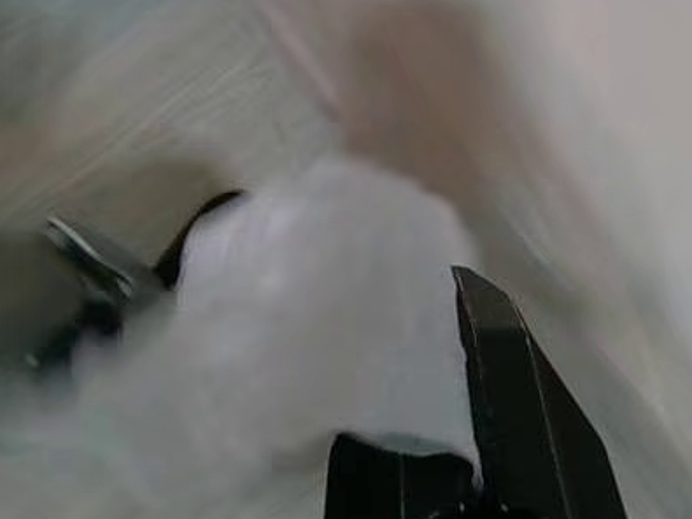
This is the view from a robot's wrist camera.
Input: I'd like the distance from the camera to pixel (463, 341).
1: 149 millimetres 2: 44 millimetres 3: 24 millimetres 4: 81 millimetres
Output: 4
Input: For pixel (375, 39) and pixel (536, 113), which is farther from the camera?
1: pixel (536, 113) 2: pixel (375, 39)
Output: 2
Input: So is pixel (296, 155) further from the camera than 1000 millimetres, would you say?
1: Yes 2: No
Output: 2
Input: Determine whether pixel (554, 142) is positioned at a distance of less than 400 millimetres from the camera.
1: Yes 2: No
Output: 1
